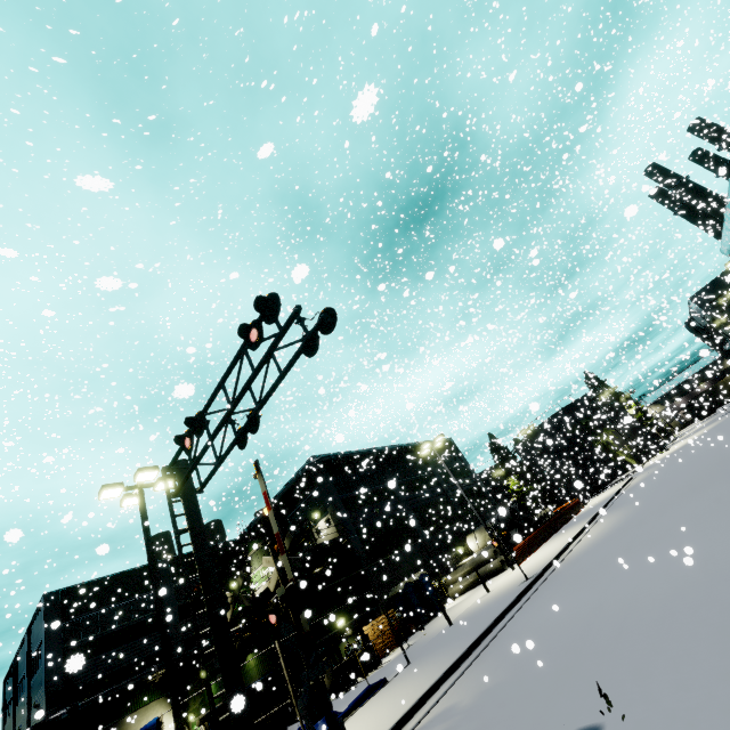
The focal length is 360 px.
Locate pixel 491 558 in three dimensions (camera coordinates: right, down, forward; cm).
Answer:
(1002, 1537, 2902)

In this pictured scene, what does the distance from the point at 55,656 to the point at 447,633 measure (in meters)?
29.3

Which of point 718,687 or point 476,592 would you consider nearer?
point 718,687

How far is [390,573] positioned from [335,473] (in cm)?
914

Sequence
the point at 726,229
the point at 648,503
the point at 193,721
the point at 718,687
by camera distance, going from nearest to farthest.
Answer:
the point at 718,687 < the point at 648,503 < the point at 726,229 < the point at 193,721

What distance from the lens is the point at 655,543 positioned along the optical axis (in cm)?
1160

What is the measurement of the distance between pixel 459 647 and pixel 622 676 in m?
8.50

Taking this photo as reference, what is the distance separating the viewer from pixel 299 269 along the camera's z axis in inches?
77.0

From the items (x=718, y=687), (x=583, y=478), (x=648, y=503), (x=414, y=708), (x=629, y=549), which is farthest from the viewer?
(x=583, y=478)

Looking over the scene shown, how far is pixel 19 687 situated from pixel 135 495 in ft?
129

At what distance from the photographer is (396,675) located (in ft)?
46.9

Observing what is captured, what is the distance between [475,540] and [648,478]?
52.4ft

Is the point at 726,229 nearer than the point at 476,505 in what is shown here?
Yes

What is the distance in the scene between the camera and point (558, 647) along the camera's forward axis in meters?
8.33

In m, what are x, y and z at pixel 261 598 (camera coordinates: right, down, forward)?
(-8.76, 19.79, 30.97)

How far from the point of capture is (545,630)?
32.8ft

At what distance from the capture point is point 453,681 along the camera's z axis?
10297 millimetres

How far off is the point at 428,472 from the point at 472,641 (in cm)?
3052

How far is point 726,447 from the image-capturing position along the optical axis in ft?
71.3

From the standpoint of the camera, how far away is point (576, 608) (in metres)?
10.2

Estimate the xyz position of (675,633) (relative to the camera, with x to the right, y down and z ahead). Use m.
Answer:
(5.10, 4.41, 5.99)

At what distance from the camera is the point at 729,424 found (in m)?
33.4

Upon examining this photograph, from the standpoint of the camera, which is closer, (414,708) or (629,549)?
(414,708)
